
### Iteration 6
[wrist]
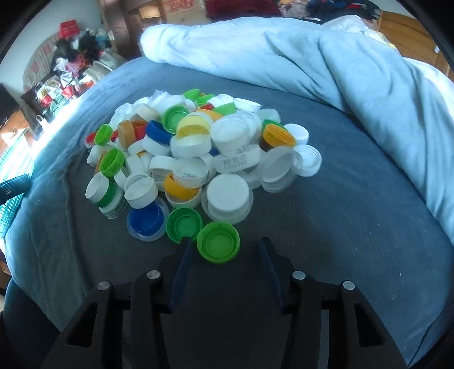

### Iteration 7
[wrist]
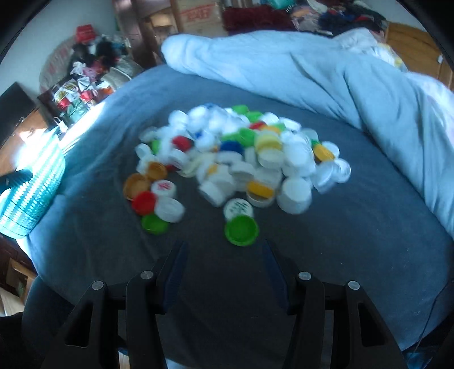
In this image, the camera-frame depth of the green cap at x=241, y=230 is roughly 161 millimetres.
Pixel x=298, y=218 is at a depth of 169 millimetres.
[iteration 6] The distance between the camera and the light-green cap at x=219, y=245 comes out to 115 millimetres.
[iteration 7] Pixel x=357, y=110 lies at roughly 213 millimetres from the camera.
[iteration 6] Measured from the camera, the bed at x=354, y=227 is 111 millimetres away.
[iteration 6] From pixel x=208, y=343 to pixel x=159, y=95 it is 282 millimetres.
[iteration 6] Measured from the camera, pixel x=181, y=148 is 136 millimetres away.
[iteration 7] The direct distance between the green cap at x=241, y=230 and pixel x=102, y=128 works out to 549 millimetres.
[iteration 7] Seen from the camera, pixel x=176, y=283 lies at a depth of 82 millimetres.
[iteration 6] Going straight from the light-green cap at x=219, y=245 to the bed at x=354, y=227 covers 111 millimetres.
